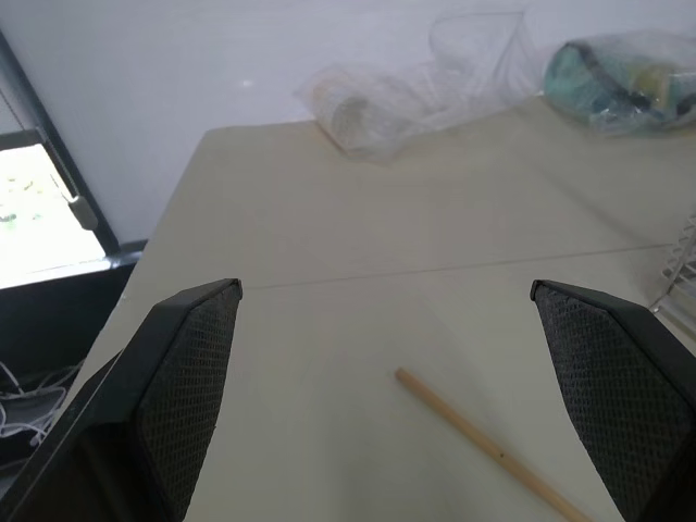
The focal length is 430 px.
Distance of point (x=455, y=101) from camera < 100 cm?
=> yes
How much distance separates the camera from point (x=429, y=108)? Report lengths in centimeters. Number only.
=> 56.1
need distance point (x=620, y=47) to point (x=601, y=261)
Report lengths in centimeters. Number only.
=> 39.4
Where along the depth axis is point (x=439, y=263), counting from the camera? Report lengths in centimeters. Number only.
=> 38.8
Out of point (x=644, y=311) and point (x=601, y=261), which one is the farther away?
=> point (x=601, y=261)
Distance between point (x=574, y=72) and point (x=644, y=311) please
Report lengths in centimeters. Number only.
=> 63.2
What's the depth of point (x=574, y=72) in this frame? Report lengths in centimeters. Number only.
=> 58.2
